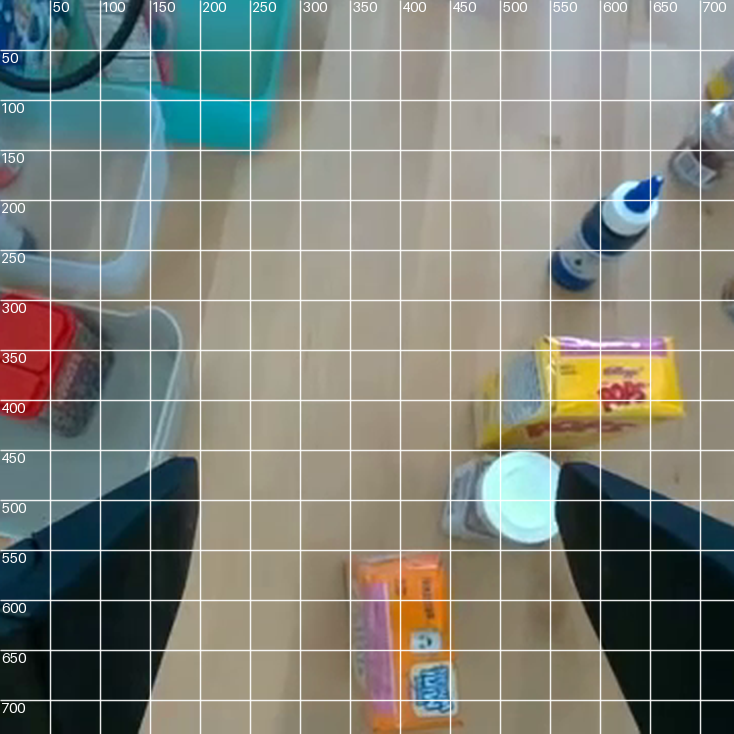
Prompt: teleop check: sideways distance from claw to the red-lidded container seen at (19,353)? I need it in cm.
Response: left 17.2 centimeters

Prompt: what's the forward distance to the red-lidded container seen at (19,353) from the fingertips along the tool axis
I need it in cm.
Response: 24.4 centimeters

